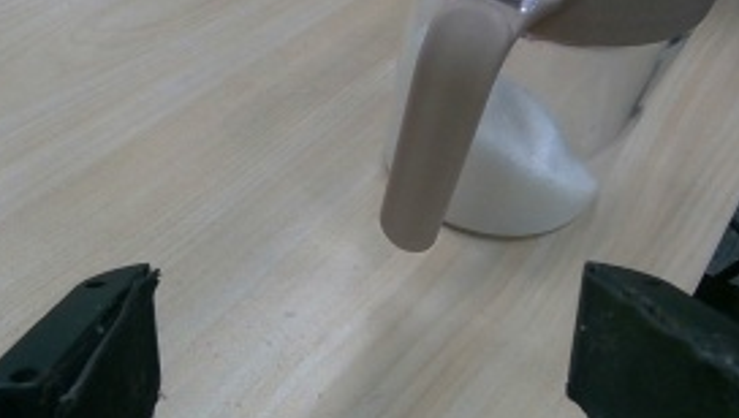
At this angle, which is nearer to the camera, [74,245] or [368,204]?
[74,245]

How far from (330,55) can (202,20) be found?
0.064 m

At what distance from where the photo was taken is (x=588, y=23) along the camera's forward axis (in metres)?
0.144

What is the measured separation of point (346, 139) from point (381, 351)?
92 mm

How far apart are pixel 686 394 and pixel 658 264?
0.484ft

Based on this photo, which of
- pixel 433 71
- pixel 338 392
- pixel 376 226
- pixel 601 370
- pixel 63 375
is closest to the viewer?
pixel 63 375

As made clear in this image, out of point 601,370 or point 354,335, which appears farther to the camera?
point 354,335

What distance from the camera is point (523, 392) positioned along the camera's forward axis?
0.169m

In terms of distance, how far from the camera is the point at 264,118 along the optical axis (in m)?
0.234

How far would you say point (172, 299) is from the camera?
173 mm

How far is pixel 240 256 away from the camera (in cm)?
18.7

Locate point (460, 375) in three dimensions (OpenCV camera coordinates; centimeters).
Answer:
(2.6, 4.8, 17.0)

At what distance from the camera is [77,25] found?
26.1cm

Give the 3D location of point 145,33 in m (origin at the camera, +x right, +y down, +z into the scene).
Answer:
(-0.101, -0.079, 0.263)

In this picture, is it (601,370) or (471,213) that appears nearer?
(601,370)

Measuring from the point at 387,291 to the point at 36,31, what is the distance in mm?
199

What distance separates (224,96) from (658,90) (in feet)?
0.637

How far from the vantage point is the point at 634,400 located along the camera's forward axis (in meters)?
0.083

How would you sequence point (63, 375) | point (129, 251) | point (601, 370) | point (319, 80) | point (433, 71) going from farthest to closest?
1. point (319, 80)
2. point (129, 251)
3. point (433, 71)
4. point (601, 370)
5. point (63, 375)

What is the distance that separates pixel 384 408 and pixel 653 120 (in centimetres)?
18.2

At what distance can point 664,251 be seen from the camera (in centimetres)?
21.3

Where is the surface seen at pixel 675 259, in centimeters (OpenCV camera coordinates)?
(10.5, 1.8, 21.1)

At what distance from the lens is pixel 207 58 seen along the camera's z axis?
25.6 cm
